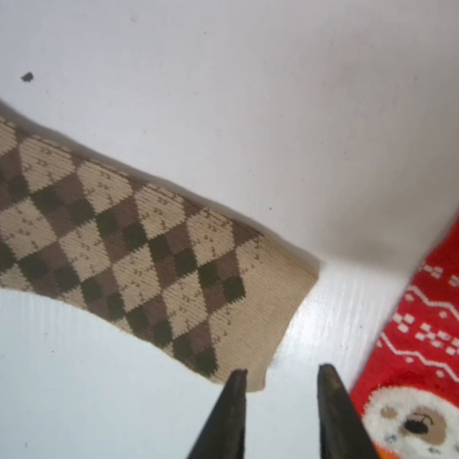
Own-frame vertical gripper shift toward the argyle sock at x=102, y=238:
up
hand lateral shift for the argyle sock at x=102, y=238 (millimeters):
88 to the left
camera range to the argyle sock at x=102, y=238 (millimeters):
153
